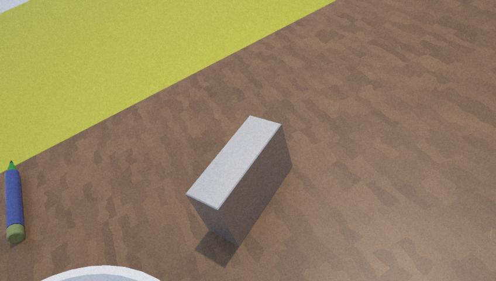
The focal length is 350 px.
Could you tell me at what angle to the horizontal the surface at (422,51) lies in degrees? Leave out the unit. 0
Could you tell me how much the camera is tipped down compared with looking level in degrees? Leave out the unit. 44
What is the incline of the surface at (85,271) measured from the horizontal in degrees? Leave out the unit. 1
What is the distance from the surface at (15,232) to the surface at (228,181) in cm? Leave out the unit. 22.4
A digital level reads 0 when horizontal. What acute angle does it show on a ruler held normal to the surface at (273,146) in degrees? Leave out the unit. 0
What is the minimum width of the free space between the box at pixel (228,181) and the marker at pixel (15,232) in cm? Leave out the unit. 18.5
